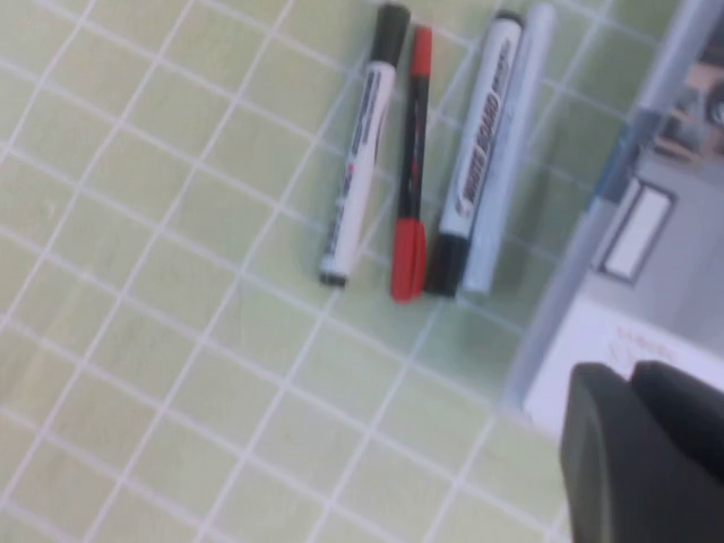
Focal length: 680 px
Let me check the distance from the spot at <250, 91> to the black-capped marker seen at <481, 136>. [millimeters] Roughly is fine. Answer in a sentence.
I'd say 121 millimeters.
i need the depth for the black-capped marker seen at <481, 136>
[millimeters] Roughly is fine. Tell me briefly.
Somewhere near 331 millimeters.
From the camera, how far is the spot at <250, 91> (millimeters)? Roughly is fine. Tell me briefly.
Looks like 356 millimeters.
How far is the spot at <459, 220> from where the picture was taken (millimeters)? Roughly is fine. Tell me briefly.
Roughly 331 millimeters from the viewpoint.
